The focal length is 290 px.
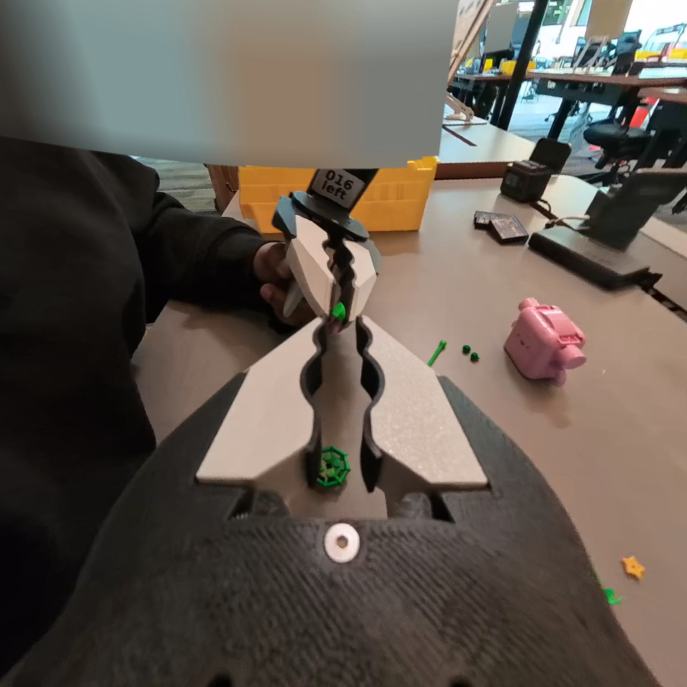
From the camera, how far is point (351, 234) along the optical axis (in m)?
0.238

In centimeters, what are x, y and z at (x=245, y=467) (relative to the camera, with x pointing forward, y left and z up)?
(6.6, 2.3, -2.8)

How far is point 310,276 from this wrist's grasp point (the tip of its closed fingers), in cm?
3.5

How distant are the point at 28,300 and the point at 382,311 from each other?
282 mm

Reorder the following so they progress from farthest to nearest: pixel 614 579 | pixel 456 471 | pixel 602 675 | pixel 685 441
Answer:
pixel 685 441
pixel 614 579
pixel 456 471
pixel 602 675

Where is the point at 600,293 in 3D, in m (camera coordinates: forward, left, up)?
(0.348, -0.310, 0.060)

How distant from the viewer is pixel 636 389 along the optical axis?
251 mm

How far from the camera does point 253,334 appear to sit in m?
0.311

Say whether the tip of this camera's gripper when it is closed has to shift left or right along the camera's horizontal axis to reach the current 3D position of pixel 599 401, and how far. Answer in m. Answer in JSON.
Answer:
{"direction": "right", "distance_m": 0.216}

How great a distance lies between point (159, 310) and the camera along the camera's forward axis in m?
0.368

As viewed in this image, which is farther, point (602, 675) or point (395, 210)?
point (395, 210)

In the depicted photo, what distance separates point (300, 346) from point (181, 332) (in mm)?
261

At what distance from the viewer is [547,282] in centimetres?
36.8

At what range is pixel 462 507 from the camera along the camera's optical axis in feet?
0.193

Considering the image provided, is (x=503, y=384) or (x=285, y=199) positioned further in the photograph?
(x=503, y=384)

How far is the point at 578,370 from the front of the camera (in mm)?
266

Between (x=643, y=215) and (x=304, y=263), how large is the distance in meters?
0.563

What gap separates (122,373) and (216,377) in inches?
2.93

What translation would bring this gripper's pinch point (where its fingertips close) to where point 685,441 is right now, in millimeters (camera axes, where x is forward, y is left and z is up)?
(64, -257, -88)

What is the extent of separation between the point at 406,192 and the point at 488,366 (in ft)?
0.964

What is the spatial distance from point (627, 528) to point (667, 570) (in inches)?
0.87

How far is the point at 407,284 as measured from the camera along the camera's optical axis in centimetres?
37.1

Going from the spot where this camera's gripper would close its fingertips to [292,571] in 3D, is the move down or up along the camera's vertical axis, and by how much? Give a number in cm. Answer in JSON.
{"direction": "down", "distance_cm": 5.1}

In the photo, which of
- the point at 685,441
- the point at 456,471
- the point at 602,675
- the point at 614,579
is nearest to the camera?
the point at 602,675

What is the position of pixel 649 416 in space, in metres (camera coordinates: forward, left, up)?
(0.232, -0.246, -0.059)

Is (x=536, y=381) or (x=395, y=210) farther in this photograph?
(x=395, y=210)

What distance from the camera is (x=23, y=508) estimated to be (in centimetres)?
13.9
